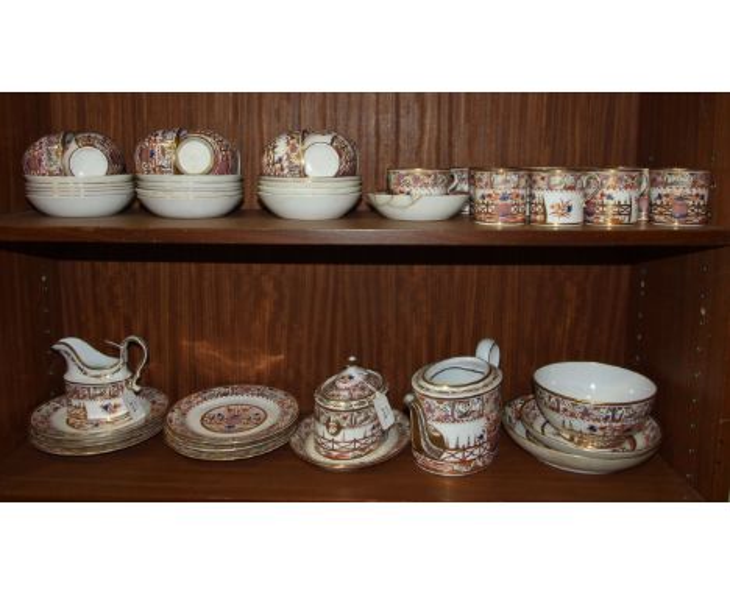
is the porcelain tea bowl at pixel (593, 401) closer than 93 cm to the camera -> No.
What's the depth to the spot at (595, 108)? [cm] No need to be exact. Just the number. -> 157
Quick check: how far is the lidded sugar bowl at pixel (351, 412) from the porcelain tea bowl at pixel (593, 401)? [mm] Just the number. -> 321
